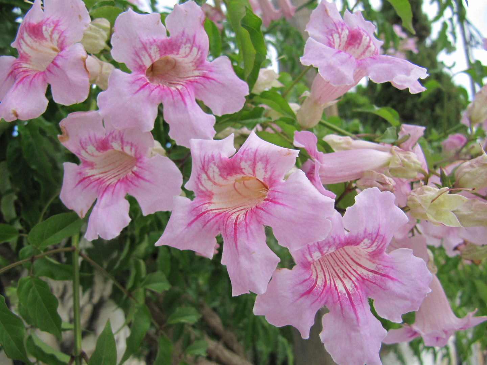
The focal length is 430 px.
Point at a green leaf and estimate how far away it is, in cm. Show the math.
Pixel: (40, 305)
Opposite edges: (24, 277), (60, 340)
Apparent size = sqrt((60 - 24)**2 + (340 - 277)**2) = 73 px
True size ~ 3.5 cm
Distance from the camera = focal length * true size / apparent size = 430 * 3.5 / 73 = 20.6 cm
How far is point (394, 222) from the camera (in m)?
0.164
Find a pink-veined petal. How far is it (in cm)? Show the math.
Pixel: (296, 213)
Opposite edges: (278, 186), (317, 240)
Apparent size = sqrt((317 - 278)**2 + (240 - 186)**2) = 67 px
True size ~ 2.3 cm
Distance from the camera = focal length * true size / apparent size = 430 * 2.3 / 67 = 14.8 cm
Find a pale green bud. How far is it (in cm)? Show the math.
Pixel: (435, 205)
Opposite edges: (408, 198), (457, 209)
Apparent size = sqrt((457 - 408)**2 + (209 - 198)**2) = 50 px
True size ~ 2.0 cm
Distance from the camera = focal length * true size / apparent size = 430 * 2.0 / 50 = 17.2 cm
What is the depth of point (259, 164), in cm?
16.0
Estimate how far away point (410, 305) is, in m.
0.165
